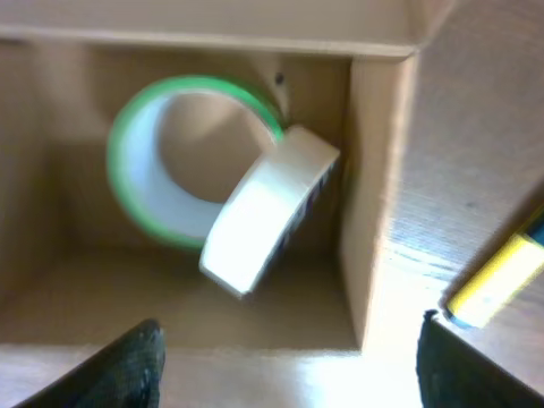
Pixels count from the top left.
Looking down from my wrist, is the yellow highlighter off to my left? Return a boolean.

False

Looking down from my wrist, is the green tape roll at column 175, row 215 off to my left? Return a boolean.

True

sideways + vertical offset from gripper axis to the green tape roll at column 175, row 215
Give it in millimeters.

69 millimetres left / 25 millimetres down.

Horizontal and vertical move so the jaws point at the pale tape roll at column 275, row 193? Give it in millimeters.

7 millimetres left / 7 millimetres up.

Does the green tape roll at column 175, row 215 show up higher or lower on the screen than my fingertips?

Higher.

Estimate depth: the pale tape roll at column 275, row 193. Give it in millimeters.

165 millimetres.

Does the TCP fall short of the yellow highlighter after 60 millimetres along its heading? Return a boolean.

True

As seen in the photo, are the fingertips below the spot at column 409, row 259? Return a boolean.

True.

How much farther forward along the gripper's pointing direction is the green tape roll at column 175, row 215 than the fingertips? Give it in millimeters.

120 millimetres.

